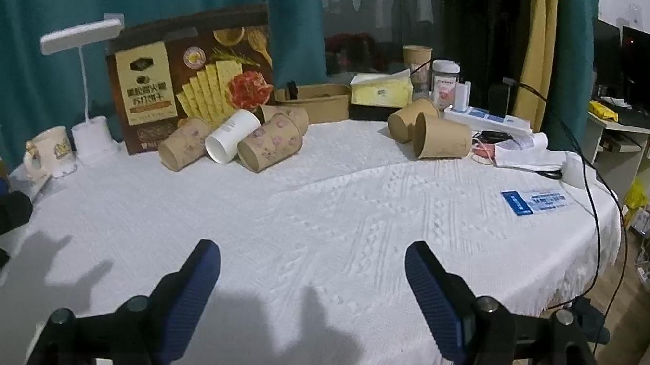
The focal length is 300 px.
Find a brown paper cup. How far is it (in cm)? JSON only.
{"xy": [278, 139], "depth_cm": 43.9}
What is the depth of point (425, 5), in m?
1.191
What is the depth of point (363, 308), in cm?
22.6
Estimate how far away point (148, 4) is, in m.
0.507
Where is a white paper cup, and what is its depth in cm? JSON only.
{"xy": [222, 144], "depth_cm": 45.2}
